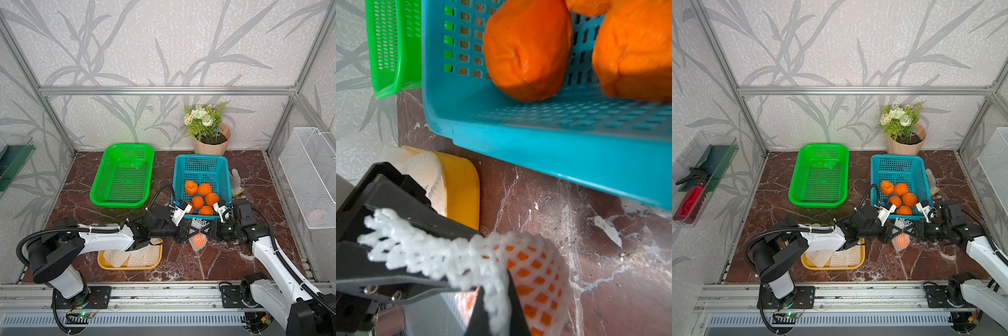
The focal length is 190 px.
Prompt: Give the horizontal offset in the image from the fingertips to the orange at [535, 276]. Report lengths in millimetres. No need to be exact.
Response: right: 20 millimeters

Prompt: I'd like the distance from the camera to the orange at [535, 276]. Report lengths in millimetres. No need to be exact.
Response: about 97 millimeters

